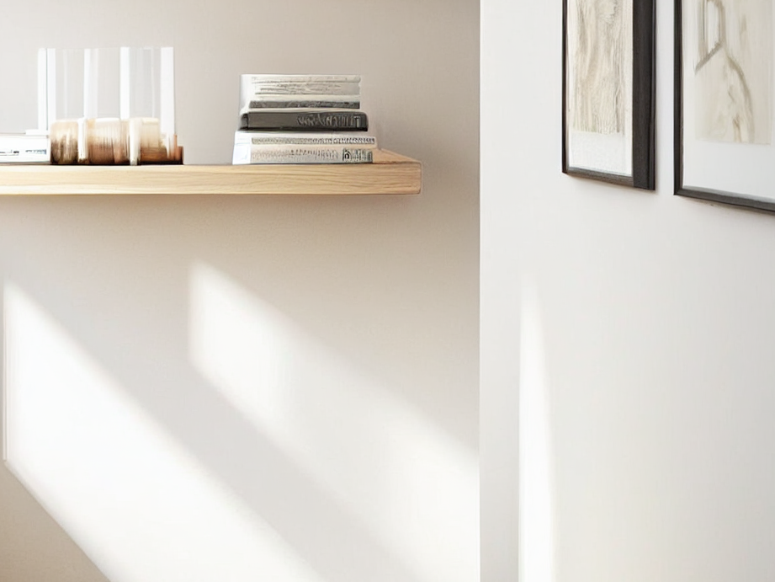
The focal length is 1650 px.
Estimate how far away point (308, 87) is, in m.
3.023
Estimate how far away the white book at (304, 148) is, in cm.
300.0
